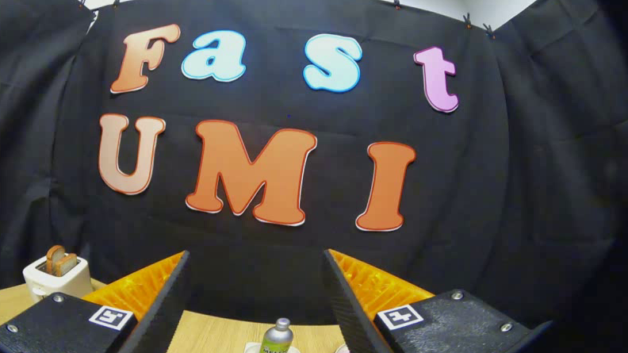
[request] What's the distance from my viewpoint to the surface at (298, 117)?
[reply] Approx. 77.1 cm
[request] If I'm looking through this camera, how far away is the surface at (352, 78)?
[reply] Approx. 78.3 cm
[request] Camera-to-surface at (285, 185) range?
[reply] Approx. 76.7 cm
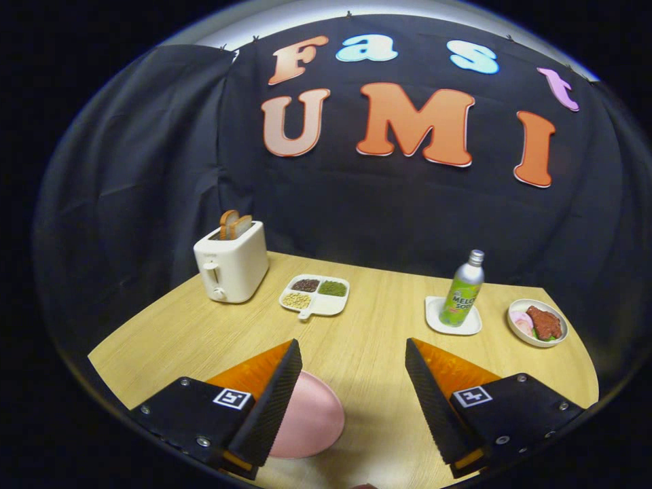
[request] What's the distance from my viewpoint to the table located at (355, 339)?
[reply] Approx. 41.6 cm
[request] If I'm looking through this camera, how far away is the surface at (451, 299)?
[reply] Approx. 40.5 cm
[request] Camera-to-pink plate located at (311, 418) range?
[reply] Approx. 22.9 cm
